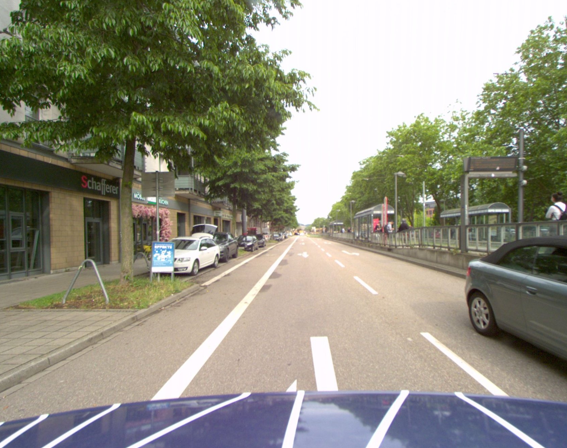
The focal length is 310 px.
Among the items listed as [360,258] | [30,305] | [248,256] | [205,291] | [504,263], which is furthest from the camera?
[248,256]

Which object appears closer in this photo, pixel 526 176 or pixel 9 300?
pixel 9 300

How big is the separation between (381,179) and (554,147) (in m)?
28.9

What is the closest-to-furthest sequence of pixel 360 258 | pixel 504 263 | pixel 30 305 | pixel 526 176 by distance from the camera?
pixel 504 263, pixel 30 305, pixel 360 258, pixel 526 176

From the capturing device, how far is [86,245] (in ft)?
45.1

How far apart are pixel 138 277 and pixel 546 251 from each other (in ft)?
38.6

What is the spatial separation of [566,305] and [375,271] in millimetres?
9487

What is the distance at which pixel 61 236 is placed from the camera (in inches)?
472

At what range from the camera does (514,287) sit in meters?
3.51

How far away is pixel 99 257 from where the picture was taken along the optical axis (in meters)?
15.0

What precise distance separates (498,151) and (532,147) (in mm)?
4252

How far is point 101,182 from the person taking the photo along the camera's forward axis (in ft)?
46.2

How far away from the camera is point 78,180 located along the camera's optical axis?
12.6 meters

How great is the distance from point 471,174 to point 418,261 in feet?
15.8

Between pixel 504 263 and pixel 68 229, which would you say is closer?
pixel 504 263

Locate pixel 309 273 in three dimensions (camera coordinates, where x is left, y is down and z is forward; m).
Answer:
(-1.08, 2.03, 12.30)

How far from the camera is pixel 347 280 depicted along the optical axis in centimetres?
1036

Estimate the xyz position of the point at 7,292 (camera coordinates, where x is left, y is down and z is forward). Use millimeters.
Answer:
(7528, 1904, 8830)

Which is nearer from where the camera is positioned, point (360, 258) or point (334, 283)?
point (334, 283)

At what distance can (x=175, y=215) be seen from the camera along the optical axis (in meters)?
22.2

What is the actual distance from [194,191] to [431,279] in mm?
17164

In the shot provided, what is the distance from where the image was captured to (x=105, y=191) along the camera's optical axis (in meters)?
14.3

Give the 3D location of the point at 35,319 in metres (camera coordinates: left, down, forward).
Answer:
(4.79, 1.87, 6.18)
